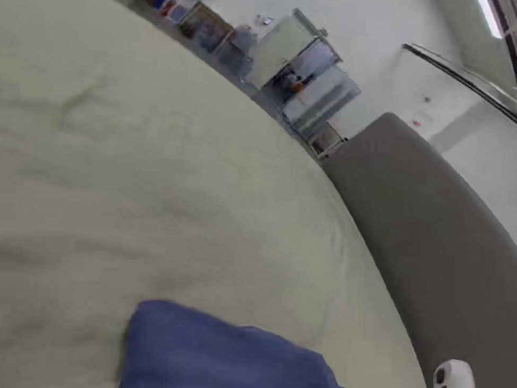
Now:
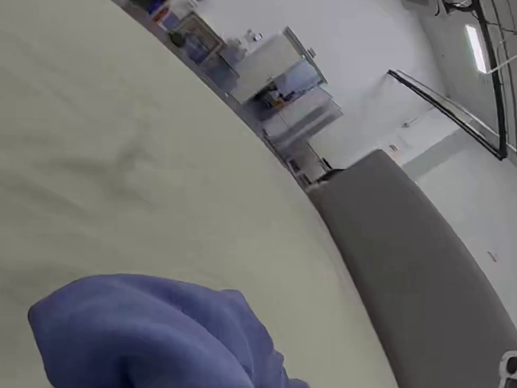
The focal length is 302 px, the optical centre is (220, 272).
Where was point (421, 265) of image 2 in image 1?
[439, 225]
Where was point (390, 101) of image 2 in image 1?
[408, 76]
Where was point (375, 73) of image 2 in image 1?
[390, 48]
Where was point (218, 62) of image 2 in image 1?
[230, 49]
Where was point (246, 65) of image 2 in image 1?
[258, 50]
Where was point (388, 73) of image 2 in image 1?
[404, 47]
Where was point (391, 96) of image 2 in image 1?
[408, 71]
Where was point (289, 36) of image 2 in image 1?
[299, 17]
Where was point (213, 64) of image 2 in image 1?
[225, 52]
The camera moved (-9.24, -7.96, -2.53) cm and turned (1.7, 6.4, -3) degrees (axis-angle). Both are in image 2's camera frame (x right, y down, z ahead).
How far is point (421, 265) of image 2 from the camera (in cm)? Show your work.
Same point in image 1: (439, 225)
Lens distortion: too large to triangulate
Estimated depth: about 103.7 cm
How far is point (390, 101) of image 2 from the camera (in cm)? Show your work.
Same point in image 1: (408, 76)
Lens distortion: too large to triangulate
Estimated depth: about 682.6 cm
